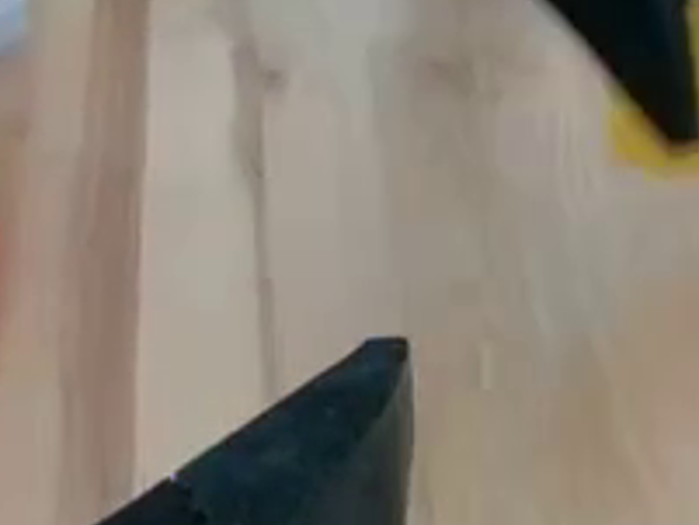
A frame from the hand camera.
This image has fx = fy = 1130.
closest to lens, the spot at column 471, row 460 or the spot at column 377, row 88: The spot at column 471, row 460.
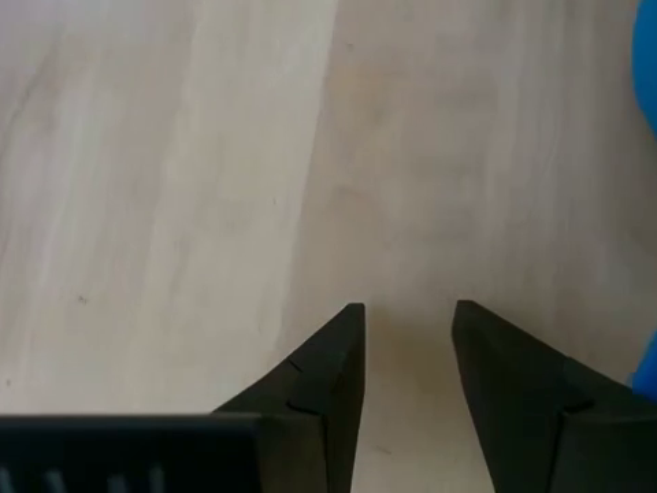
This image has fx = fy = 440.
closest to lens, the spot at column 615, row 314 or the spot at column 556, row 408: The spot at column 556, row 408.
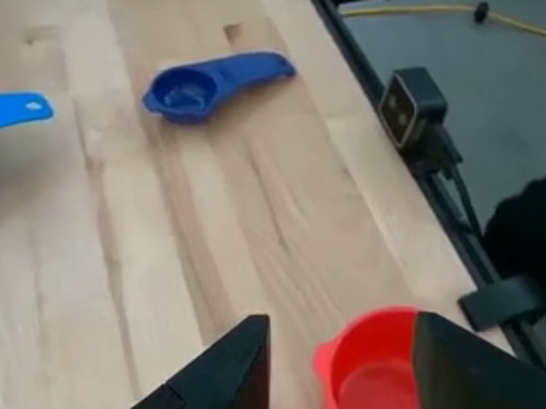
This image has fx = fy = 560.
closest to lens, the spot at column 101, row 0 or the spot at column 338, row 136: The spot at column 338, row 136.
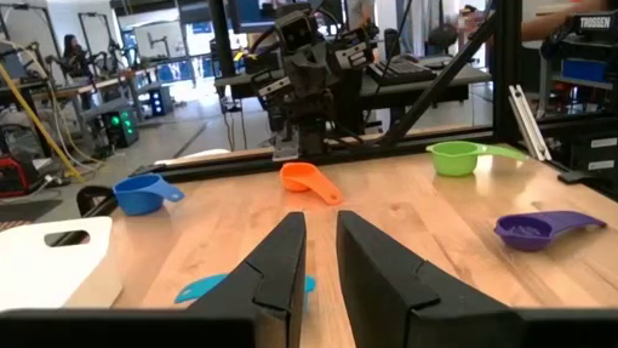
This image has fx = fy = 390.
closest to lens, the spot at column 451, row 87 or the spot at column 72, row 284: The spot at column 72, row 284.
